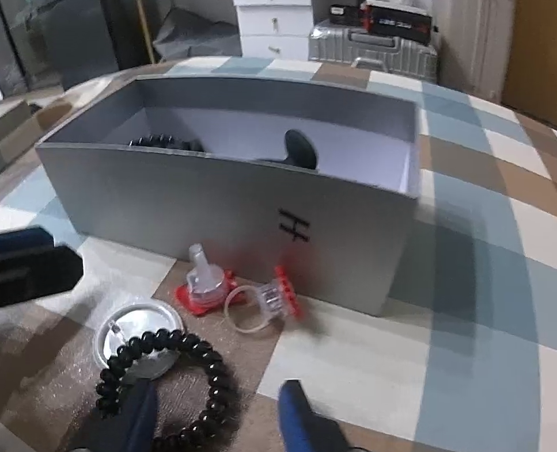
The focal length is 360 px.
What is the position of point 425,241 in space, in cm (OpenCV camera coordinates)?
(8.2, 0.6, 18.6)

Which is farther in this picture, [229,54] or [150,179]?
[229,54]

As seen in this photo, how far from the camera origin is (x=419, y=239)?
18.7 centimetres

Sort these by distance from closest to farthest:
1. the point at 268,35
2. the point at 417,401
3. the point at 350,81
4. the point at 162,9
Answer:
the point at 417,401 → the point at 350,81 → the point at 268,35 → the point at 162,9

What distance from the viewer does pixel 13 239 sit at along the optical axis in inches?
5.02

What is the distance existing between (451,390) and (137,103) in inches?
9.77

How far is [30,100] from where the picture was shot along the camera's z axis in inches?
74.18

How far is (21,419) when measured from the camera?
0.10m

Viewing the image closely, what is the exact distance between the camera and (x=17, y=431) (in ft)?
0.33

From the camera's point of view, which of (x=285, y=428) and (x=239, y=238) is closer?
(x=285, y=428)

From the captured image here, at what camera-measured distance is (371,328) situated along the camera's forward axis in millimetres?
145

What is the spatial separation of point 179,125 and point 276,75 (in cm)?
20.6

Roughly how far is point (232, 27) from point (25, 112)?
5.581 feet

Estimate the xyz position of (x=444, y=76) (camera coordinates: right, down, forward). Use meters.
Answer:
(0.690, -0.636, 1.253)

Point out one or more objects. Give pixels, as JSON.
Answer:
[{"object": "black coil bracelet", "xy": [204, 393]}, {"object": "round white badge", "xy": [136, 328]}]

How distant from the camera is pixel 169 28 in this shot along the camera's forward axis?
1.64m

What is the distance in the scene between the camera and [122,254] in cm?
17.8

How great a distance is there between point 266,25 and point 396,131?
4.879 ft
